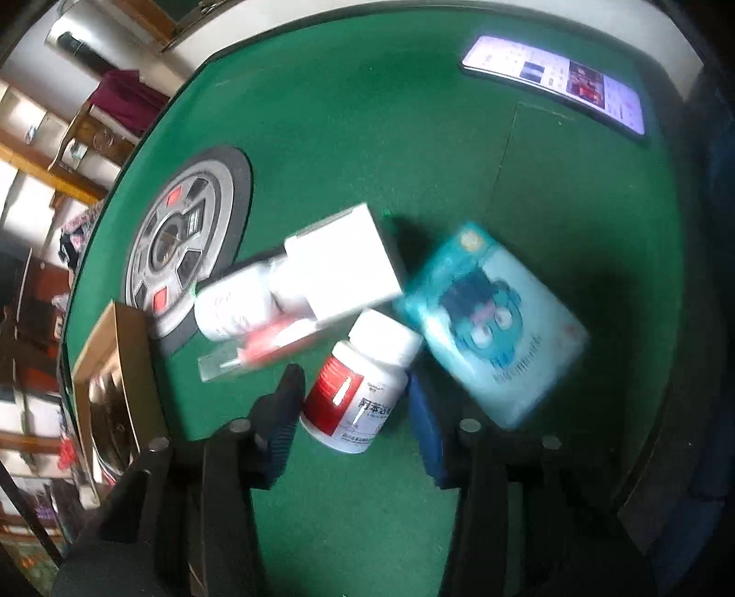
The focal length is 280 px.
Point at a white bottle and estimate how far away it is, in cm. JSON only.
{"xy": [363, 378], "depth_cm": 9.7}
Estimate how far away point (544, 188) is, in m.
0.116
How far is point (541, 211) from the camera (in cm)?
11.5
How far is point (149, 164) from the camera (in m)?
0.331
